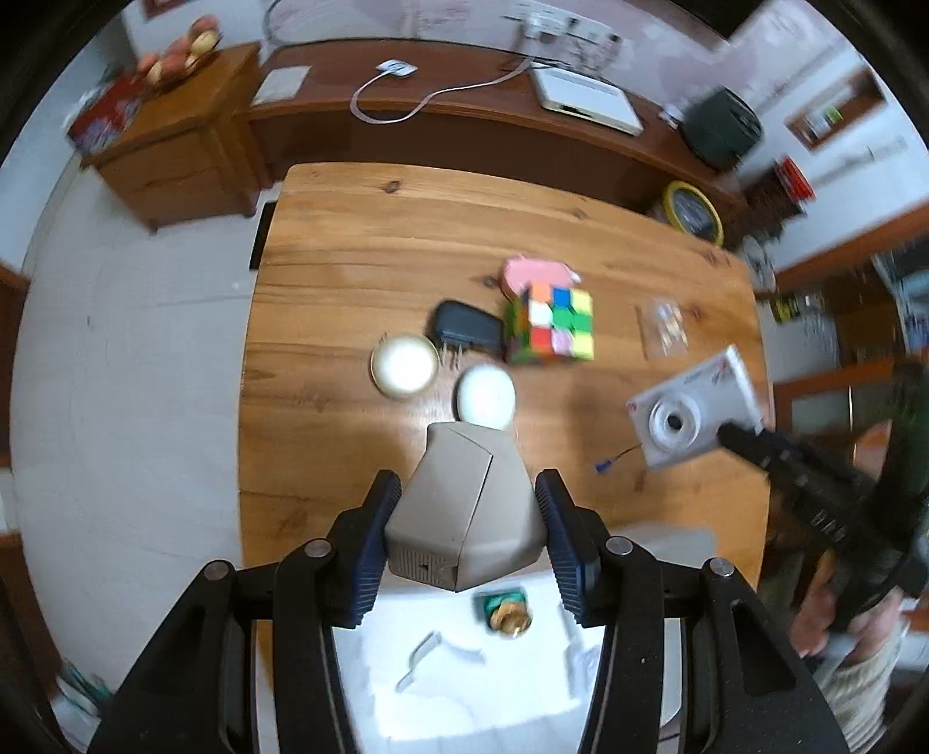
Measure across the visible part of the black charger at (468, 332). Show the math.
Actual size ≈ 5.8 cm
Edge pixels: (428, 332), (503, 332)
Size in pixels = 503 - 428 = 75 px
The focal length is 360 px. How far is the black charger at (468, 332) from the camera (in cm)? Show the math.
Depth = focal length × actual size / size in pixels = 360 × 5.8 / 75 = 27.8 cm
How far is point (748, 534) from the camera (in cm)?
34.7
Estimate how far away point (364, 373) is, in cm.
27.3
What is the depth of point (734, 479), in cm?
34.9
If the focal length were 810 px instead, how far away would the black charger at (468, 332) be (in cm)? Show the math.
Depth = focal length × actual size / size in pixels = 810 × 5.8 / 75 = 62.6 cm
